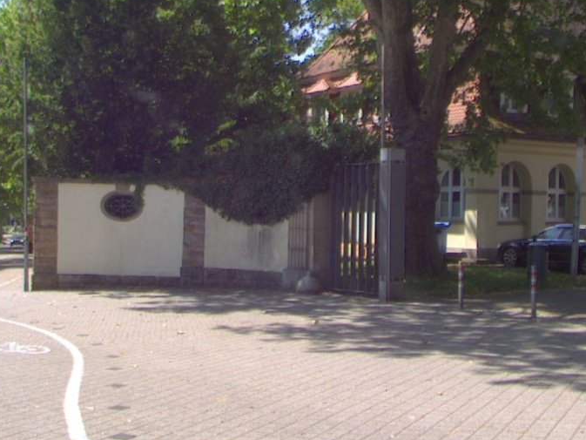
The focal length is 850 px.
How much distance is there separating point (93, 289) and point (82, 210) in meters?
2.04

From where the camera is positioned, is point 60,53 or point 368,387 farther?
point 60,53

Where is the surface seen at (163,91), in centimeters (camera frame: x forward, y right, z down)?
(2290, -353, -333)

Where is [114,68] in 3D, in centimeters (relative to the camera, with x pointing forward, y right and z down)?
(2173, -460, -373)

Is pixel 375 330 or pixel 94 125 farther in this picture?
pixel 94 125

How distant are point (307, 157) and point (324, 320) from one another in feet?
18.2

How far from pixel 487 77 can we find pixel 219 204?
9.03 metres

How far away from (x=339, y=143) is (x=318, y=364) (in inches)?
395

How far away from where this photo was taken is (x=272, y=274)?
20329mm

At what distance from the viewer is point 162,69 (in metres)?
22.0

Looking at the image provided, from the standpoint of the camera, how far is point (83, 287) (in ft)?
71.4

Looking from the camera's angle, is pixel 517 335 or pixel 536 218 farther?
pixel 536 218

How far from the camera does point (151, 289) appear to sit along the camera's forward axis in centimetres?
2138

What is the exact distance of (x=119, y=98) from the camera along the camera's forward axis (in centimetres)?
2221

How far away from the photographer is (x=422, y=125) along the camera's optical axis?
2101cm

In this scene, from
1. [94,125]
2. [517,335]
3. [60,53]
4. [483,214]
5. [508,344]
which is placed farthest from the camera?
[483,214]

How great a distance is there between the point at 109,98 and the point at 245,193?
16.2 feet

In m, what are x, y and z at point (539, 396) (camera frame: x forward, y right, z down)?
(7.86, 2.20, 1.52)

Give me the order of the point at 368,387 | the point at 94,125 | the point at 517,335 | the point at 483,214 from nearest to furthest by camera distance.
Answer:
the point at 368,387 < the point at 517,335 < the point at 94,125 < the point at 483,214

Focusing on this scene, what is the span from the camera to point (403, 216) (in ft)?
58.3

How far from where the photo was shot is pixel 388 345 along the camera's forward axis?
11354mm

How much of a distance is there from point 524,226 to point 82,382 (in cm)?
2463

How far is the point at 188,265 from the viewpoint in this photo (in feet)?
70.5
